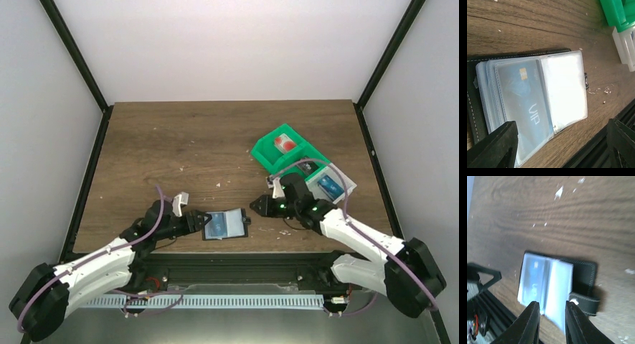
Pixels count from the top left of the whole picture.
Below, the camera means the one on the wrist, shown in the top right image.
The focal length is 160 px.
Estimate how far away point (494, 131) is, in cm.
7.6
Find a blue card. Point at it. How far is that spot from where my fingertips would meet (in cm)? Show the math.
Where the fingertips would meet: at (562, 129), depth ≈ 9.5 cm
Blue card: at (525, 103), depth ≈ 15.2 cm
Forward = object depth - fingertip depth = 15.2 - 9.5 = 5.7 cm
Right of the fingertips ≈ -3.5 cm
Down from the fingertips ≈ -0.5 cm
Straight-line distance = √(forward² + right² + down²) = √(5.7² + (-3.5)² + (-0.5)²) = 6.7 cm
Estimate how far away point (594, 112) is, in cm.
29.4
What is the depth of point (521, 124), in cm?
14.5
